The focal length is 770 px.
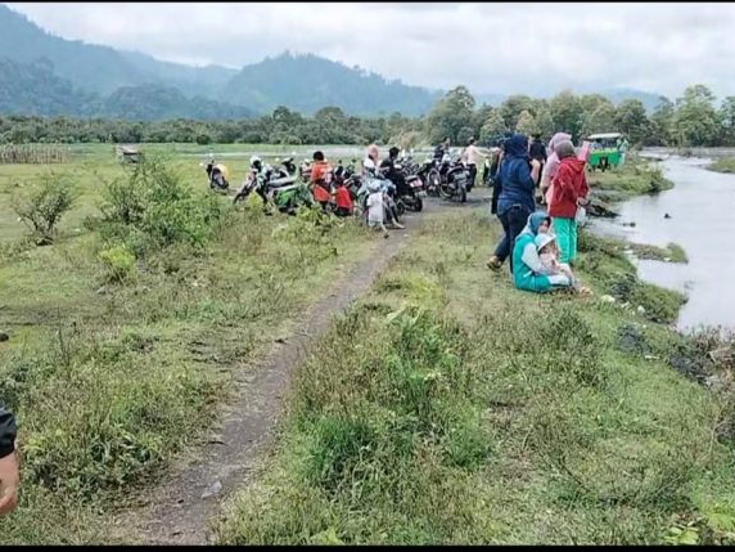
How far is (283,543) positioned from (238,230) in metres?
9.11

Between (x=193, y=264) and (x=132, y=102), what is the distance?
65877 millimetres

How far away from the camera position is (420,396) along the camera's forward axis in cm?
471

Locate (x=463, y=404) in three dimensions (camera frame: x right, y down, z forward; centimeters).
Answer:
(60, 81, 489)

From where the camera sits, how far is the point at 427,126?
18.5 metres

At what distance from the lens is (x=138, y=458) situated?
424 centimetres

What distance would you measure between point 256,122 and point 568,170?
19.7 metres

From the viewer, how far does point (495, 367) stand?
5820 mm

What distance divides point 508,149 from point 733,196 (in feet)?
49.9

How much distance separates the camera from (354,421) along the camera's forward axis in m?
4.18

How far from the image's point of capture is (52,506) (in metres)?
3.68

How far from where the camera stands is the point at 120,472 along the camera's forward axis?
403 centimetres

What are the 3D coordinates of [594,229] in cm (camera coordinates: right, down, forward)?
(478, -98, 1649)

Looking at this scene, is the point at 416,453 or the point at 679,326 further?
the point at 679,326

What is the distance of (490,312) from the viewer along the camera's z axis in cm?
762

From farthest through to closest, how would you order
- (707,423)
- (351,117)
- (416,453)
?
(351,117), (707,423), (416,453)

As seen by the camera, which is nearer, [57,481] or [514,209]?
[57,481]

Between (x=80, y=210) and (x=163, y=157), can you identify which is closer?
(x=163, y=157)

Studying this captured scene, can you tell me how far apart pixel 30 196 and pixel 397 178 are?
6889 millimetres

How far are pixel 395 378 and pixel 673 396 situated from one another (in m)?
2.26

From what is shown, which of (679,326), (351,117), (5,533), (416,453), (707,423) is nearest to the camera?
(5,533)

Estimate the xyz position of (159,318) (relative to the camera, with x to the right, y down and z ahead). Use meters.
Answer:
(-1.95, 0.40, 7.20)

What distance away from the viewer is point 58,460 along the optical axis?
4.02 m
